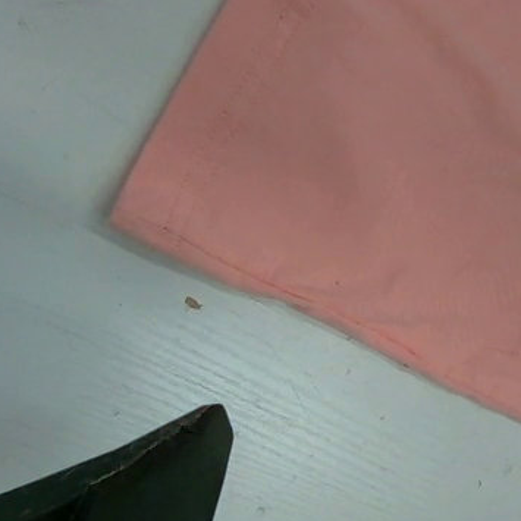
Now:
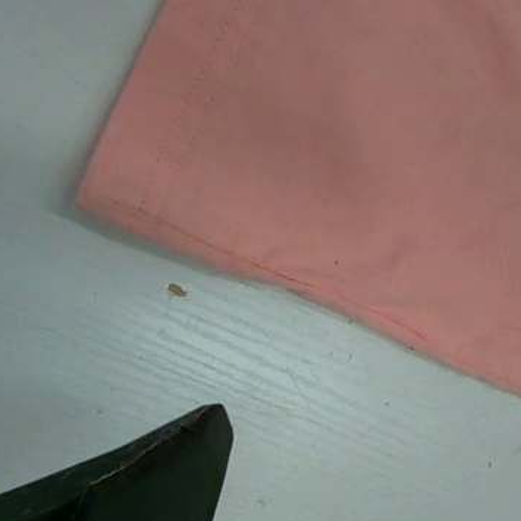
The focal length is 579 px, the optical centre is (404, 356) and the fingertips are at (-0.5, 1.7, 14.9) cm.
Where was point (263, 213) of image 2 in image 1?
[273, 236]
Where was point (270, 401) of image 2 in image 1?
[273, 411]
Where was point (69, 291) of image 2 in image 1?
[97, 300]
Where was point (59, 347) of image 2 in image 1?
[84, 352]
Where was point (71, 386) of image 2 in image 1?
[92, 389]
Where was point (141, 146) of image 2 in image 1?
[169, 174]
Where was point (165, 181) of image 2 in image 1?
[188, 204]
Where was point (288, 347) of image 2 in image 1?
[291, 359]
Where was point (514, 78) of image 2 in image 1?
[498, 123]
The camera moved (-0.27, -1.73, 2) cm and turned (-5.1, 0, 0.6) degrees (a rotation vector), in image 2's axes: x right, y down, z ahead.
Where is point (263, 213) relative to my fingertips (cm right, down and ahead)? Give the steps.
In image 1: (273, 236)
Lens distortion: small
Corrected for the turn = (273, 236) rotated by (5.1, 0, -0.6) degrees = (268, 183)
Parallax in y = 183 - 213 = -30 px
Pixels from centre = 183 - 356 = -173 px
Depth = (focal length * move down - pixels from centre * move ahead) / parallax = (579 * (-1.73) - (-173) * 2) / (-30) = (-1001.67 - (-346)) / (-30) = -655.67 / (-30) = 21.9 cm
Right of the camera = (x - centre x) * depth / focal length = (263 - 404) * 21.9 / 579 = -5.3 cm
Down from the camera = (y - centre y) * depth / focal length = (213 - 356) * 21.9 / 579 = -5.4 cm
From the fingertips = (right, down, depth) - fingertips = (-5.3, -5.4, 21.9) - (-0.5, 1.7, 14.9) = (-4.8, -7.1, 7.0) cm
If I closed now, would that point be between the fingertips? no
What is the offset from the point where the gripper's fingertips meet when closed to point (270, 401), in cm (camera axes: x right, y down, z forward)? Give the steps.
In image 1: (273, 411)
Lens distortion: small
Corrected for the turn = (273, 411) rotated by (5.1, 0, -0.6) degrees = (274, 361)
Parallax in y = 361 - 401 = -40 px
Pixels from centre = 361 - 356 = 5 px
Depth = (focal length * move down - pixels from centre * move ahead) / parallax = (579 * (-1.73) - 5 * 2) / (-40) = (-1001.67 - 10) / (-40) = -1011.67 / (-40) = 25.3 cm
Right of the camera = (x - centre x) * depth / focal length = (270 - 404) * 25.3 / 579 = -5.9 cm
Down from the camera = (y - centre y) * depth / focal length = (401 - 356) * 25.3 / 579 = 2.0 cm
From the fingertips = (right, down, depth) - fingertips = (-5.9, 2.0, 25.3) - (-0.5, 1.7, 14.9) = (-5.4, 0.3, 10.4) cm
If I closed now, would that point be between the fingertips? no
